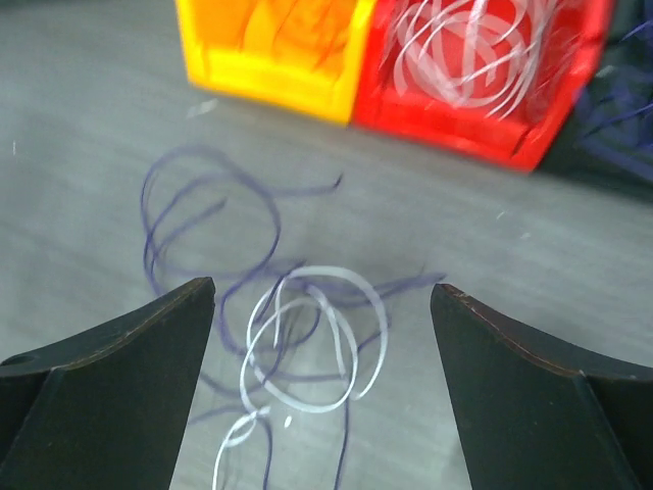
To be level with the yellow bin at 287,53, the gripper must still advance 0.224 metres.
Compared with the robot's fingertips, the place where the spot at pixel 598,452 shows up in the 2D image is lower.
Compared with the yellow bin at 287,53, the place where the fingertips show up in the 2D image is lower.
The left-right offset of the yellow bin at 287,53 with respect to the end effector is 0.029 metres left.
